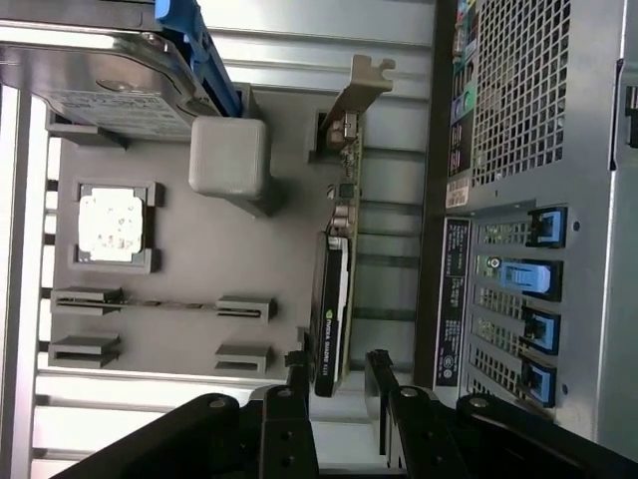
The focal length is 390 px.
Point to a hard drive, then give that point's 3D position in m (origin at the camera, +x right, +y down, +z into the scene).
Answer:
(111, 90), at (-0.097, -0.072, 0.182)

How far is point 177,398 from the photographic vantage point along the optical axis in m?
0.293

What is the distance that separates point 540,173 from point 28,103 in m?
0.342

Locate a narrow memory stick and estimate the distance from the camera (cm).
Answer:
(164, 302), 28.2 cm

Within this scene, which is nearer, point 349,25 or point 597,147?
point 597,147

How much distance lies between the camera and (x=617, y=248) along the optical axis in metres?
0.125

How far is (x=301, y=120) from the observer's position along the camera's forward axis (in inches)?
11.32

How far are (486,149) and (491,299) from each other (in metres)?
0.091

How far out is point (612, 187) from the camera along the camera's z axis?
125 millimetres

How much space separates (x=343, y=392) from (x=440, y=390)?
70 mm

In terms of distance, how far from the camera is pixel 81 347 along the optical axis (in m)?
0.261

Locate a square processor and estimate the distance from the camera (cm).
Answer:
[113,223], 26.9 cm

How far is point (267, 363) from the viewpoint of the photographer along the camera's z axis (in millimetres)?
278

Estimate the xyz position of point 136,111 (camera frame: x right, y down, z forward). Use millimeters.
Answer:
(-98, -72, 210)

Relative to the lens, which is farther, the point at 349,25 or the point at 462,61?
the point at 349,25

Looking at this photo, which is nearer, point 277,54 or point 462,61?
point 462,61

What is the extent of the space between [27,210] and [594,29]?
1.157 feet

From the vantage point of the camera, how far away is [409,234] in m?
0.294

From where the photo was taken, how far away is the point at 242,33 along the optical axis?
0.289 meters

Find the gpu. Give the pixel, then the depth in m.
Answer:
(331, 300), 0.212 m

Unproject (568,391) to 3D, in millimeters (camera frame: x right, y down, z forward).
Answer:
(90, 53, 139)

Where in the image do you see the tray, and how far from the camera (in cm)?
(200,270), 28.7 cm
